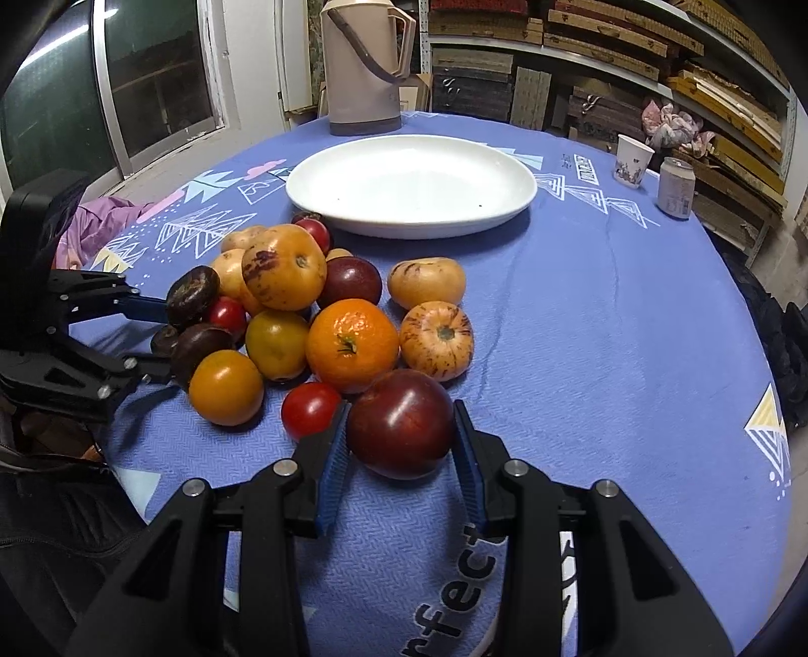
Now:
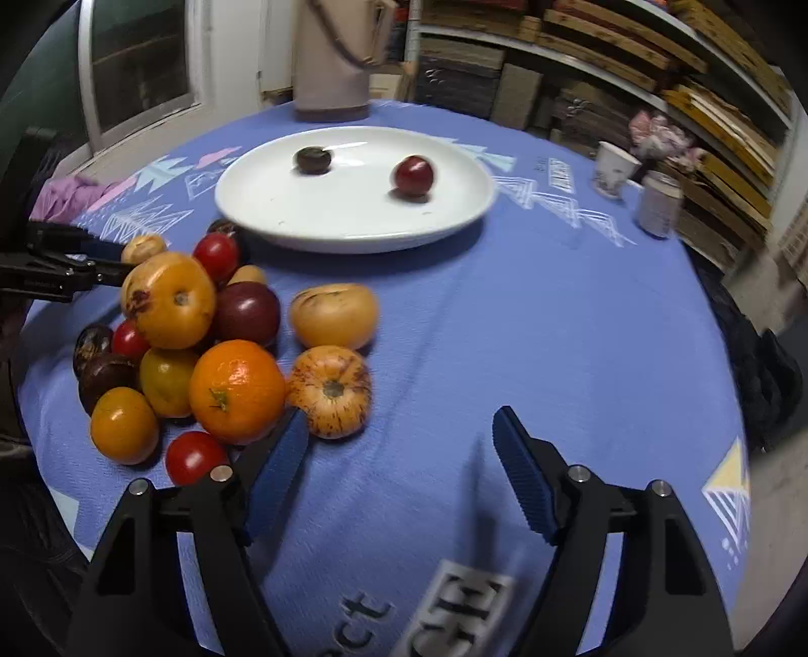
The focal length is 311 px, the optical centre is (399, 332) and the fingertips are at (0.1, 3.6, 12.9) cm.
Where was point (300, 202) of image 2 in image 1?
[371, 196]
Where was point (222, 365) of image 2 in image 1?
[348, 315]
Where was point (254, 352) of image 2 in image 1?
[372, 306]
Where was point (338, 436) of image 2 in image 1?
[449, 377]
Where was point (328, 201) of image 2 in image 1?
[395, 195]
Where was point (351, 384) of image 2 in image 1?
[460, 329]
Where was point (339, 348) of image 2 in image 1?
[444, 302]
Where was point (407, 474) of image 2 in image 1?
[507, 409]
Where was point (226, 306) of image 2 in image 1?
[332, 274]
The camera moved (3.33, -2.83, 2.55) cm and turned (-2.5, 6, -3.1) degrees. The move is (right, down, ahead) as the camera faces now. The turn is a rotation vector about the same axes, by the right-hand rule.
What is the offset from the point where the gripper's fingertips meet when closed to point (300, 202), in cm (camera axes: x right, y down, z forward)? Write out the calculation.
In image 1: (371, 196)
Lens distortion: too large to triangulate
Depth by eye ≈ 25.1 cm
Right of the camera ≈ -8.9 cm
Down from the camera ≈ -11.6 cm
From the fingertips = (right, down, depth) − fingertips = (-8.9, -11.6, 25.1) − (0.1, 3.6, 12.9) = (-9.0, -15.2, 12.2) cm
Is that point where the fingertips would close? no
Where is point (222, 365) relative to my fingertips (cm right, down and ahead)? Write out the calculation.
In image 1: (348, 315)
Lens distortion: too large to triangulate
Depth by eye ≈ 11.0 cm
Right of the camera ≈ -7.1 cm
Down from the camera ≈ 1.3 cm
From the fingertips = (right, down, depth) − fingertips = (-7.1, 1.3, 11.0) − (0.1, 3.6, 12.9) = (-7.2, -2.3, -1.9) cm
Is that point where the fingertips would close? no
